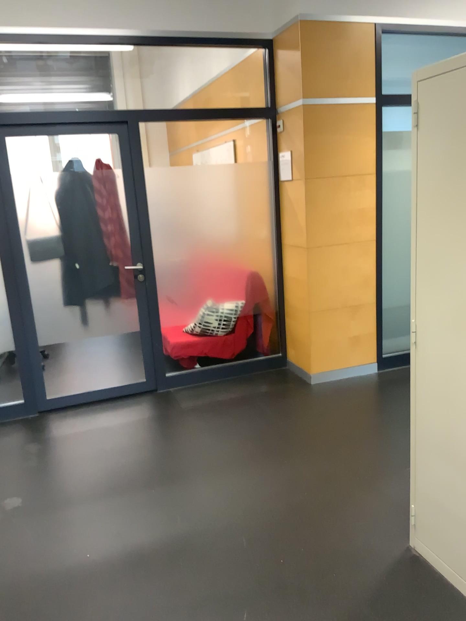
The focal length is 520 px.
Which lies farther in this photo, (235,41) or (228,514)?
(235,41)

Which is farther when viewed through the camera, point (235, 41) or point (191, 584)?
point (235, 41)

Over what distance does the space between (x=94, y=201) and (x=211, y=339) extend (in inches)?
56.3

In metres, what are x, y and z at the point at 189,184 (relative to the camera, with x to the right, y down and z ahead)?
(-0.33, -0.92, 4.01)

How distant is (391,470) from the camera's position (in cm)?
280

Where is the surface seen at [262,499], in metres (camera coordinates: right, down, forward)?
(0.15, 0.99, 2.61)

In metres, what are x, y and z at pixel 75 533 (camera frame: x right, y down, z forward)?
(-0.74, 1.08, 2.44)

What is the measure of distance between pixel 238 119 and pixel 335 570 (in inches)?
123

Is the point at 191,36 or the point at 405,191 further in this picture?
the point at 405,191

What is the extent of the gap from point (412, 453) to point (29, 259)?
285 centimetres

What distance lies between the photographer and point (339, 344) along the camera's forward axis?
414 centimetres

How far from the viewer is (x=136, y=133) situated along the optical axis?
150 inches

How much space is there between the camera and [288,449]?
3.11m

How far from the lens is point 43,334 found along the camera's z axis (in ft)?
12.6

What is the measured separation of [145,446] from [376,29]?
3384mm

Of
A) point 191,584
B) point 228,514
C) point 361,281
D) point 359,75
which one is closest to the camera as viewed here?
point 191,584

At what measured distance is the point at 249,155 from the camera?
449cm

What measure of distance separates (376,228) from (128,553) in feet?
9.76

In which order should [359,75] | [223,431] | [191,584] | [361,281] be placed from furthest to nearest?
1. [361,281]
2. [359,75]
3. [223,431]
4. [191,584]

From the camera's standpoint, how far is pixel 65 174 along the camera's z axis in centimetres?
370

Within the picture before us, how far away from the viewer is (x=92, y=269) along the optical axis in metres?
3.91

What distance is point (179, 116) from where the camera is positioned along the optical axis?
3.84 meters

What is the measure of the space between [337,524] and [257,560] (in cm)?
43
